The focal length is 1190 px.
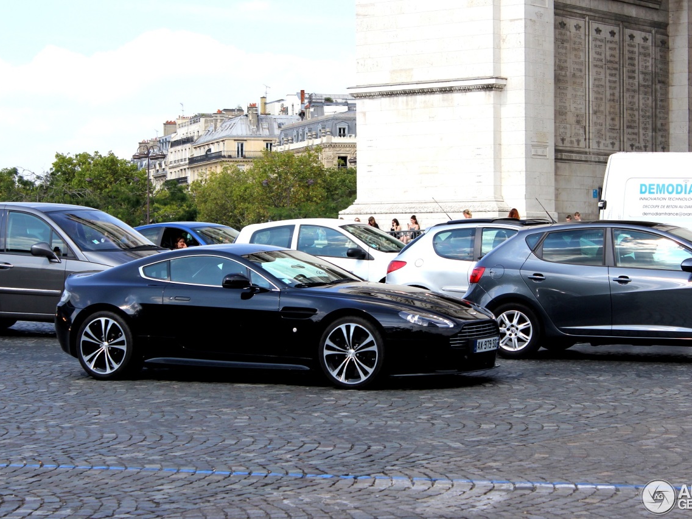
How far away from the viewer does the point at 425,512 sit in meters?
5.58

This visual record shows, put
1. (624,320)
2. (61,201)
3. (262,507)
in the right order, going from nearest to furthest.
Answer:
1. (262,507)
2. (624,320)
3. (61,201)

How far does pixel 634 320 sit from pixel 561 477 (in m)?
5.67

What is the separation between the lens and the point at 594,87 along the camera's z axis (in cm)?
2893

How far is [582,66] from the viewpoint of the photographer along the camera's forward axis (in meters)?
28.6

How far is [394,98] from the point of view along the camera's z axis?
90.0 feet

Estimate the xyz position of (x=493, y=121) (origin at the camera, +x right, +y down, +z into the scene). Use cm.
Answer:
(324, -301, 2620)

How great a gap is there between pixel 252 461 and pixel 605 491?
2.04 metres

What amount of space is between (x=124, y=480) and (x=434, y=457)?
1780 mm

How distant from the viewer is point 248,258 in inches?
418

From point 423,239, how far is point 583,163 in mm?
14507

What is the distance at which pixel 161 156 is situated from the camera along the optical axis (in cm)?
6428

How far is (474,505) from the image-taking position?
569 centimetres

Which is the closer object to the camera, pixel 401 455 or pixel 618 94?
pixel 401 455

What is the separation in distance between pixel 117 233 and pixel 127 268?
4.35 meters

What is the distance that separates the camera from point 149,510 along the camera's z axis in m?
5.71

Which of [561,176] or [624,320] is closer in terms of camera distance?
[624,320]

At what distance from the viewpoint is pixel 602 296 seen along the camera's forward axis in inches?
466

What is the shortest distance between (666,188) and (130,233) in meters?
8.81

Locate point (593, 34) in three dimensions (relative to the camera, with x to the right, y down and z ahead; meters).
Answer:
(6.02, -5.47, 29.05)

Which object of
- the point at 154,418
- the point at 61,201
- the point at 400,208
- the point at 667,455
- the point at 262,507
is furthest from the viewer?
the point at 61,201

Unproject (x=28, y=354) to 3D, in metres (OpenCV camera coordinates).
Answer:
(-3.49, 1.04, 13.11)
